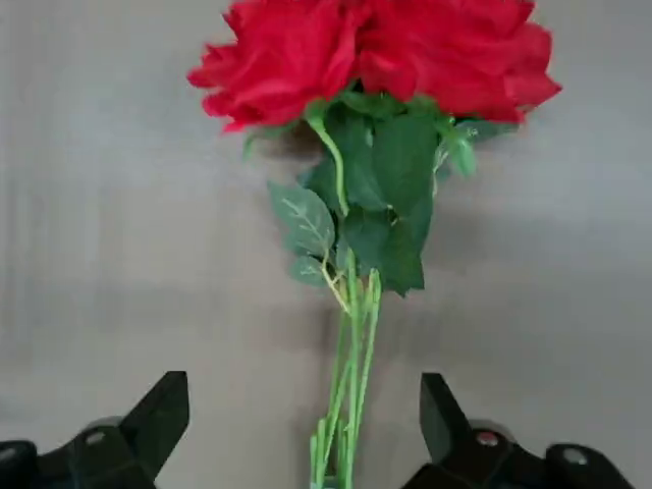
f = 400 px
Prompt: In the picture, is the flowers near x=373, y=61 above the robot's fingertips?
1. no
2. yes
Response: 2. yes

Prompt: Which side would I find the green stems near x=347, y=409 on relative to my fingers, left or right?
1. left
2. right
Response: 2. right

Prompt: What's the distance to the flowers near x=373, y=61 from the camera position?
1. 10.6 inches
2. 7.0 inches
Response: 2. 7.0 inches

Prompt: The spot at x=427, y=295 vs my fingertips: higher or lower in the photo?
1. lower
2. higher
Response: 2. higher

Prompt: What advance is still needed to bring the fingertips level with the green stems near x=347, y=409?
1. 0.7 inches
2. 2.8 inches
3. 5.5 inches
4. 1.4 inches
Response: 3. 5.5 inches

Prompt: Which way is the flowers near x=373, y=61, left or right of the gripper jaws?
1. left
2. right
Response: 2. right

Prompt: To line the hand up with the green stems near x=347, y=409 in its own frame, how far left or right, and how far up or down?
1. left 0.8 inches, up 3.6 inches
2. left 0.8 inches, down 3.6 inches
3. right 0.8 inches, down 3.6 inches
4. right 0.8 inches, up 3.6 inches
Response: 3. right 0.8 inches, down 3.6 inches

